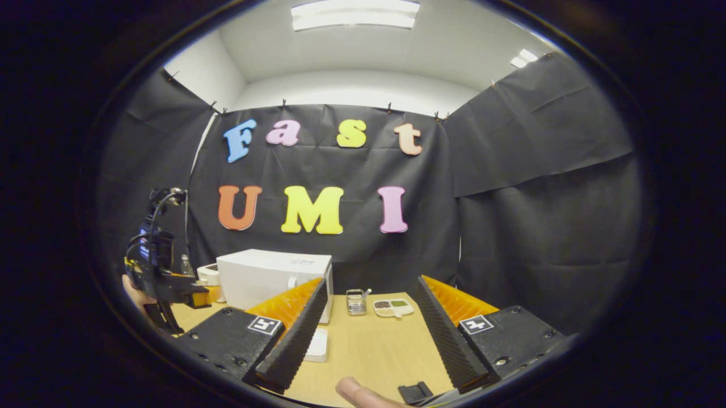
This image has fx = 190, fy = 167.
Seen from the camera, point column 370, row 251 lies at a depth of 1007 mm.
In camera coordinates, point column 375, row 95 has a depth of 1449 mm.
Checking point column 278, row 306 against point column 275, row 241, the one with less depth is point column 278, row 306.
